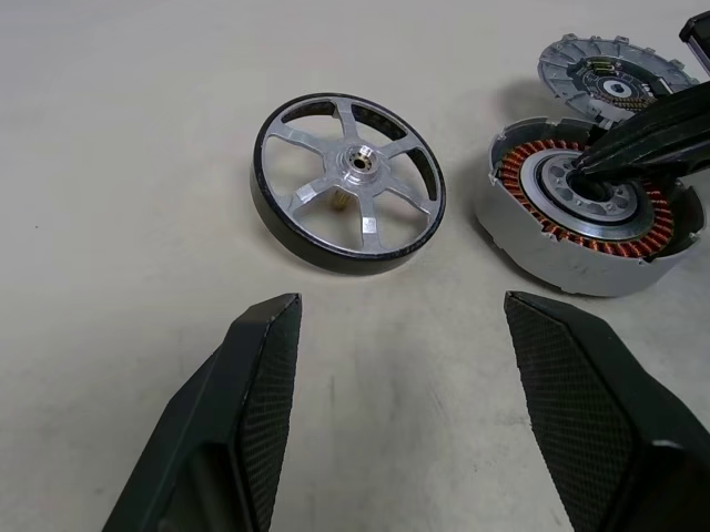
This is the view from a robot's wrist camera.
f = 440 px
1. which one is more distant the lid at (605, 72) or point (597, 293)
The lid at (605, 72)
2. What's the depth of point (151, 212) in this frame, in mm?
165 mm
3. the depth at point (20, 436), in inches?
4.6 in
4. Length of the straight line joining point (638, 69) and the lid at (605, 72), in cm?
2.2 cm
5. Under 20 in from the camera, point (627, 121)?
Yes
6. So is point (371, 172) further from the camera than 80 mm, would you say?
Yes
